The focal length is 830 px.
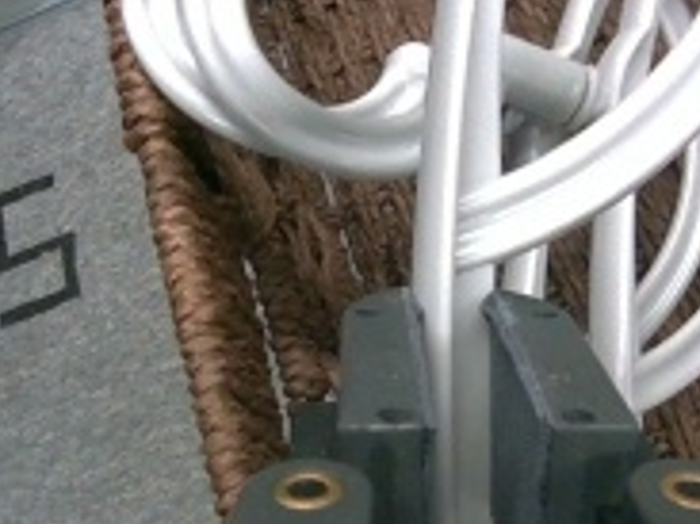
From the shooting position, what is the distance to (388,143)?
151 millimetres

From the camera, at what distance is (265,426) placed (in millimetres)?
141

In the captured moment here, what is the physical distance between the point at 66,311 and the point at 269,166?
0.942 metres

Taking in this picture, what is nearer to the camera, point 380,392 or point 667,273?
point 380,392

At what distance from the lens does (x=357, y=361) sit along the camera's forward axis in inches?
3.34

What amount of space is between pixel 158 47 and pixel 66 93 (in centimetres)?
115.6

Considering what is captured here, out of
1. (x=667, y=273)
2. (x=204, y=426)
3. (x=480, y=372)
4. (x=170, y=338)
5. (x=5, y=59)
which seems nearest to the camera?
(x=480, y=372)

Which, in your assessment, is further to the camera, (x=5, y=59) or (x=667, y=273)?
(x=5, y=59)

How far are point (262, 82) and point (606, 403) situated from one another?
0.092 metres

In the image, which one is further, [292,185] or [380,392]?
[292,185]

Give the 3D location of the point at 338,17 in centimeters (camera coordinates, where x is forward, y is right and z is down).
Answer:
(28.9, -0.3, -8.4)

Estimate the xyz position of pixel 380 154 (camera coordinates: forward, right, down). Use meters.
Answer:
(0.150, 0.006, -0.019)

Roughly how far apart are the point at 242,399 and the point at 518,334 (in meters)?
0.061

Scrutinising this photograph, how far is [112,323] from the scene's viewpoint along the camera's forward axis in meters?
1.057

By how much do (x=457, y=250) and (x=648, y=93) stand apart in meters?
0.028

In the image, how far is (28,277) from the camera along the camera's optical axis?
3.678ft

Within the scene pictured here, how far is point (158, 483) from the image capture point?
962mm

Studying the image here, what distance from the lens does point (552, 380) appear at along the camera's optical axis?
0.080m

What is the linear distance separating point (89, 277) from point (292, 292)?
0.958 m

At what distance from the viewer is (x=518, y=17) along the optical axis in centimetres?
27.1

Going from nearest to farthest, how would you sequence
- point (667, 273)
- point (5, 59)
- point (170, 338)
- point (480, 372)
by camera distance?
point (480, 372) → point (667, 273) → point (170, 338) → point (5, 59)

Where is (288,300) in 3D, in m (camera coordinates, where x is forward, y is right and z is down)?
(0.191, -0.014, 0.009)

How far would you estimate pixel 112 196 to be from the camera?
1133 mm
